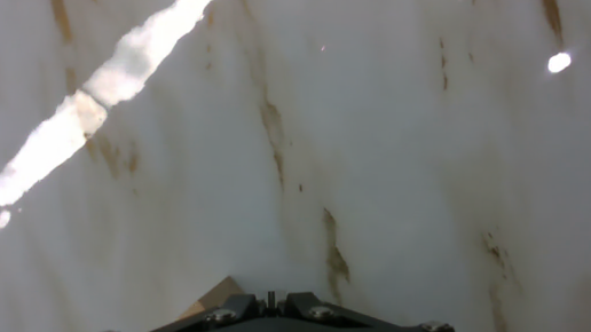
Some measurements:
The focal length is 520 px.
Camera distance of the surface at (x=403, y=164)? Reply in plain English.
Its depth is about 11.0 inches.
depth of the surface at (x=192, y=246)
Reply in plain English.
Estimated at 11.4 inches.
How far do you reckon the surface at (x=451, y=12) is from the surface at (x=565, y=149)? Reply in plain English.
Best guess: 3.6 inches.
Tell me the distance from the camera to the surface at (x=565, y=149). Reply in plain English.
Approximately 10.6 inches.
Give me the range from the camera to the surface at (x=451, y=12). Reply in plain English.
Its depth is about 11.0 inches.
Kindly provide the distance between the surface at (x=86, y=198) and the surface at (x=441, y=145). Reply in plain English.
About 8.0 inches, straight-line.
